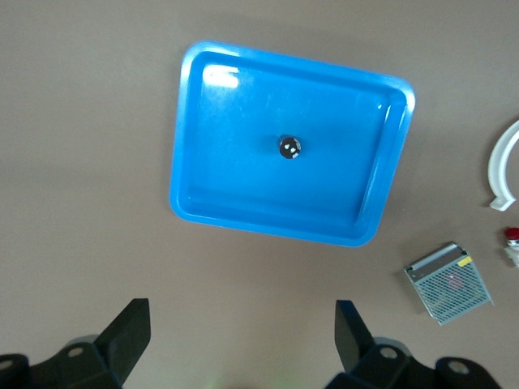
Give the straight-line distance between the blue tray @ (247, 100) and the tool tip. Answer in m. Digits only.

0.367

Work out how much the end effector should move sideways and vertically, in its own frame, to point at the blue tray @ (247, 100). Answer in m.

0.012 left, 0.179 up

